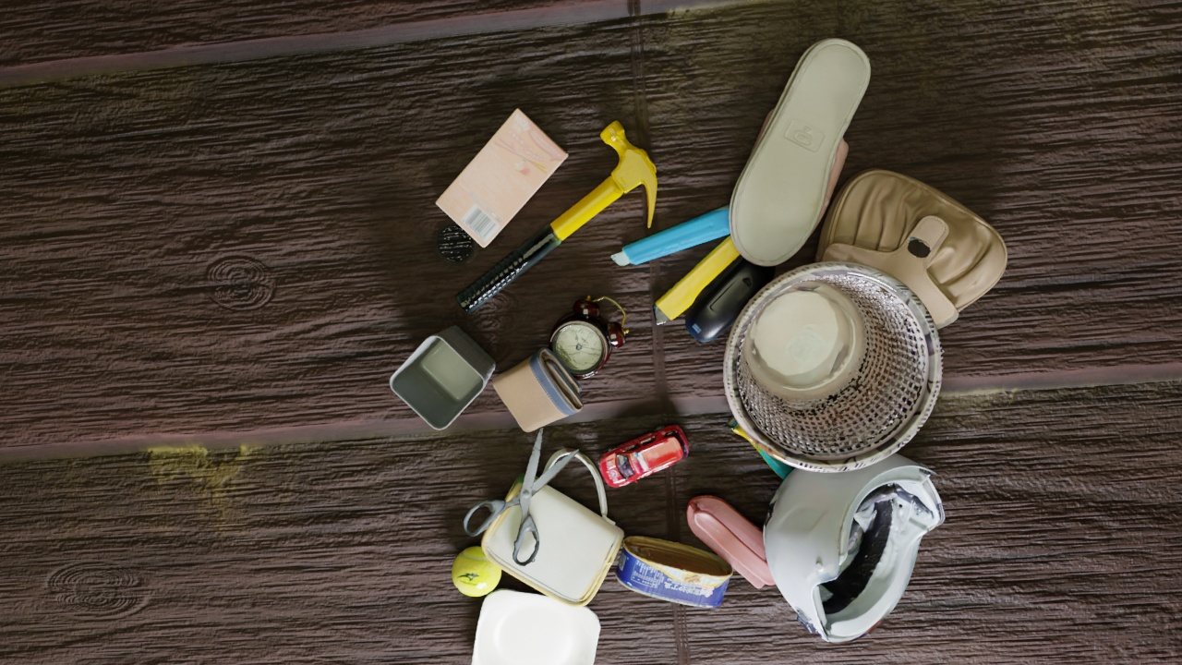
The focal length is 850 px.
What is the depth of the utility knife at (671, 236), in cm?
105.3
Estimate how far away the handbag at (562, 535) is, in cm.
111.5
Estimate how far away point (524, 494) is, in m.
1.075
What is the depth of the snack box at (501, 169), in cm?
105.1
